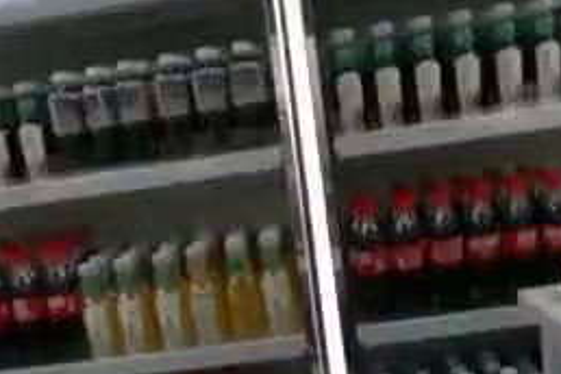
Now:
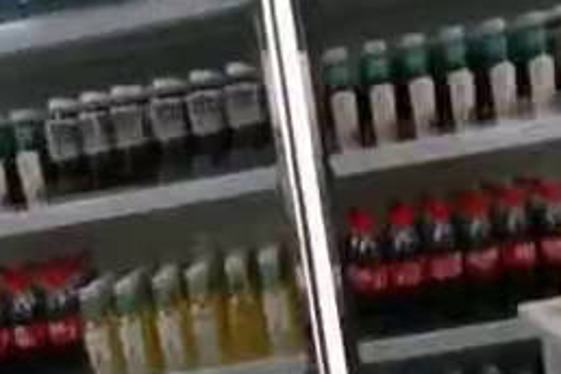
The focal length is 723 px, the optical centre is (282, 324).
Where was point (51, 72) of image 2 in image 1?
[55, 45]
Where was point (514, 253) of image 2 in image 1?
[515, 240]
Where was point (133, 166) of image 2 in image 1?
[135, 142]
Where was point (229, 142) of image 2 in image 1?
[232, 121]
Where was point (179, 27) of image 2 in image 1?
[186, 2]
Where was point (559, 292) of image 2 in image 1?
[560, 279]
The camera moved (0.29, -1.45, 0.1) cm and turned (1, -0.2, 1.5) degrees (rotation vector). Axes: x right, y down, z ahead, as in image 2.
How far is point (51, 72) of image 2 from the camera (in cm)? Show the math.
In image 1: (55, 45)
Lens distortion: small
Without the rotation = (55, 45) rotated by (-1, 0.2, -1.5) degrees = (52, 66)
Parallax in y = 66 - 72 = -6 px, too small to triangulate
Depth by eye ~ 160.4 cm
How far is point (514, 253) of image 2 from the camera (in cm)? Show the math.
In image 1: (515, 240)
Lens distortion: small
Without the rotation = (515, 240) rotated by (-1, 0.2, -1.5) degrees = (515, 247)
Parallax in y = 247 - 253 = -6 px, too small to triangulate
Depth by eye ~ 134.2 cm
